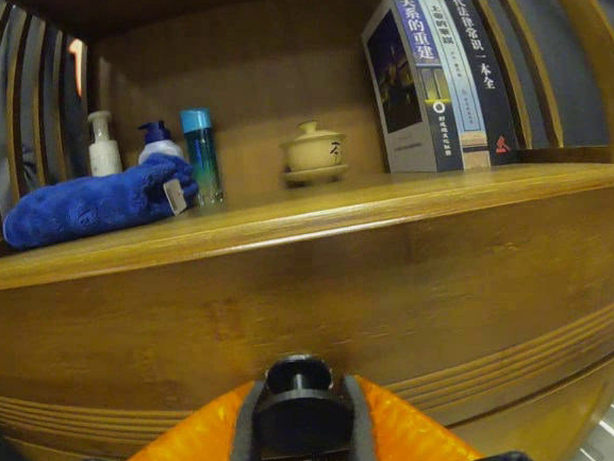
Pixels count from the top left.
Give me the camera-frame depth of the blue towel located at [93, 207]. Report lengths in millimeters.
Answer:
272 millimeters.
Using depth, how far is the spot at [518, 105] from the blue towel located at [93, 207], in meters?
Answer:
0.461 meters.
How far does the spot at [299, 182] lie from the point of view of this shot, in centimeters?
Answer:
48.9 centimeters.
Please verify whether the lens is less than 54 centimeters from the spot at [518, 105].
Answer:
Yes.
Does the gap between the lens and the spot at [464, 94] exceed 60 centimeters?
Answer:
No.
